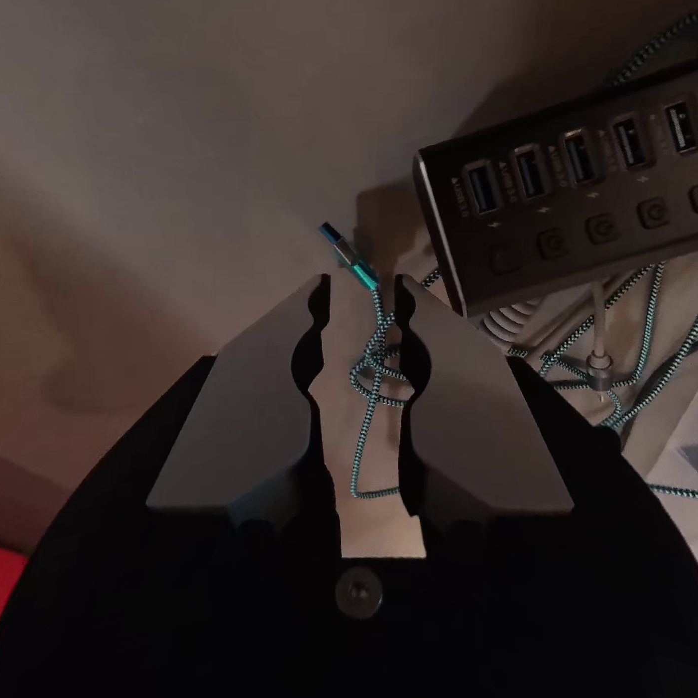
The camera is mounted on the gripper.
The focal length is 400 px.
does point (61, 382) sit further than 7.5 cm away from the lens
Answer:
Yes.
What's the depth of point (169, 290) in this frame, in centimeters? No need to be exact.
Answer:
15 cm.
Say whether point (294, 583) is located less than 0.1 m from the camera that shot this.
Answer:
Yes.
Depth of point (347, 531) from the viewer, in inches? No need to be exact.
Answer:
11 in.
